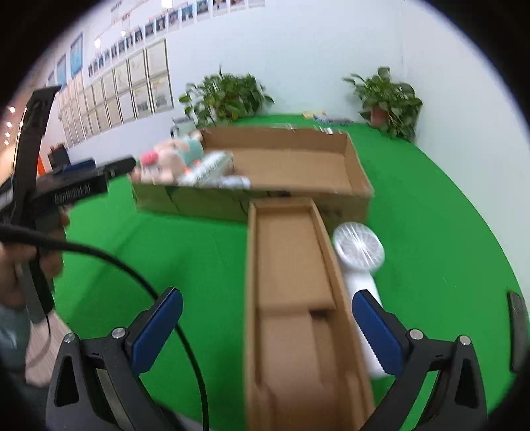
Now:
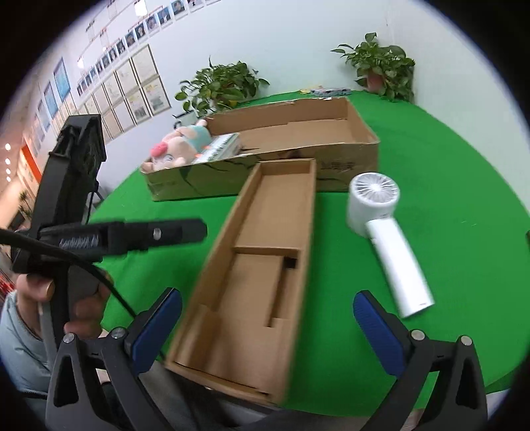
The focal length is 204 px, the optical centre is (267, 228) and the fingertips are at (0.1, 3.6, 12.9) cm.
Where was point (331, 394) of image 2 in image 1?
out of view
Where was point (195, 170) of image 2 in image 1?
[181, 191]
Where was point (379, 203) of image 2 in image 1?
[358, 262]
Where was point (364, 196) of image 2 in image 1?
[344, 251]
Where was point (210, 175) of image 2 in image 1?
[195, 198]
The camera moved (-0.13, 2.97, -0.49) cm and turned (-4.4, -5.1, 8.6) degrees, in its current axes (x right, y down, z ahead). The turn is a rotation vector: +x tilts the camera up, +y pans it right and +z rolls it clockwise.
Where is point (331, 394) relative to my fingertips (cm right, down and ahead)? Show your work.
Same point in image 1: out of view, so can't triangulate
Estimated depth: about 11.4 cm
Right of the camera: about 5.0 cm
Down from the camera: about 13.0 cm
Offset = (right, down, depth) - fingertips = (5.0, 13.0, 11.4) - (0.1, 3.6, 12.9) = (4.9, 9.4, -1.5) cm
Would closing now pinch that exact spot? no
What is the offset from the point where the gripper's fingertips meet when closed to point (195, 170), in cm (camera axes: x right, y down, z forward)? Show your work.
Same point in image 1: (181, 191)
Lens distortion: too large to triangulate
Estimated depth: about 29.6 cm
Right of the camera: about -11.3 cm
Down from the camera: about -9.0 cm
Offset = (right, down, depth) - fingertips = (-11.3, -9.0, 29.6) - (0.1, 3.6, 12.9) = (-11.4, -12.6, 16.7) cm
Would closing now pinch that exact spot? no
